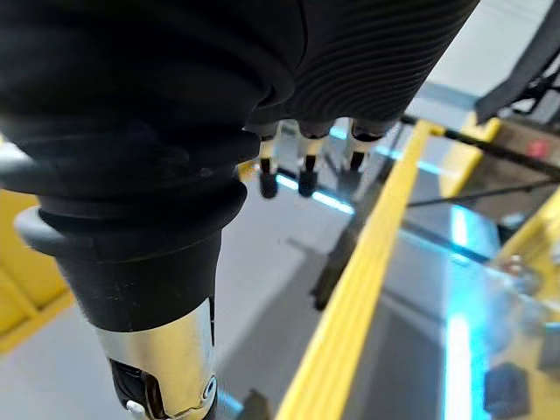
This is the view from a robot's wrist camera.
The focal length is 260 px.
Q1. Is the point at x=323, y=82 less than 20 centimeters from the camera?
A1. Yes.

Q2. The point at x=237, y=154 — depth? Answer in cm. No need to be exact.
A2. 7

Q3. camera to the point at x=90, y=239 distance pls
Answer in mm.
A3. 57

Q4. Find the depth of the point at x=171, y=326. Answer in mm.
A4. 80

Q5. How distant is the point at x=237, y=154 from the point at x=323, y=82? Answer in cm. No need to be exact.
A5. 3

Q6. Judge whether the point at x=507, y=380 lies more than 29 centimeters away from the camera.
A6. Yes.

